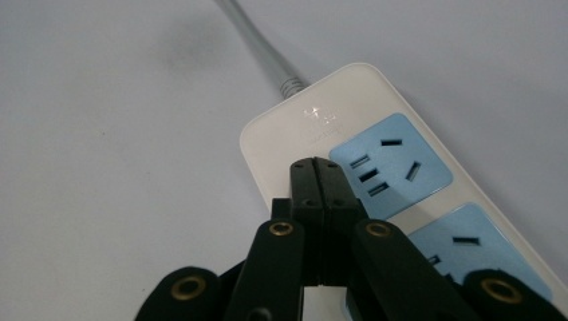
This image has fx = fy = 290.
Q: What's the range from the camera to pixel (537, 51)? Roughly is fine.
A: 0.14 m
Q: What depth does the camera see pixel (346, 280) at? Roughly is fine.
A: 0.08 m
Q: distance from camera to pixel (227, 241)? Roughly is fine.
A: 0.14 m
Q: depth from camera for pixel (406, 68)
Roughly is fine.
A: 0.15 m
Q: What's the distance from my viewpoint to pixel (486, 34)? Roughly is fine.
A: 0.15 m
Q: Pixel (406, 68) to pixel (486, 34), how far? Roughly is fine.
A: 0.04 m
Q: Is pixel (71, 169) less than 0.36 m out from the lens? Answer yes or no.
A: yes
